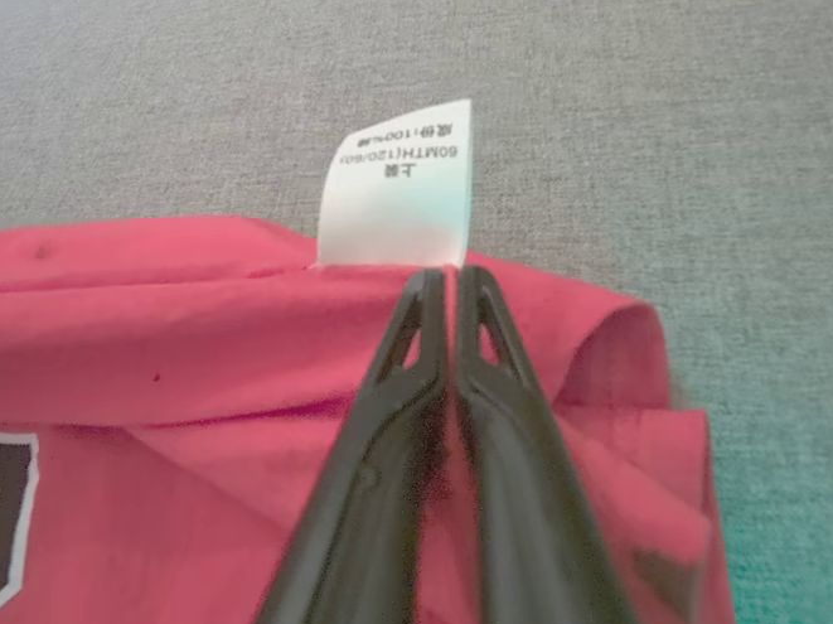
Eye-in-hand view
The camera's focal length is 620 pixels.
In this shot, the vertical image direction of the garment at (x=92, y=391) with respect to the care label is down.
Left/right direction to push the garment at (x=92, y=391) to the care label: right.
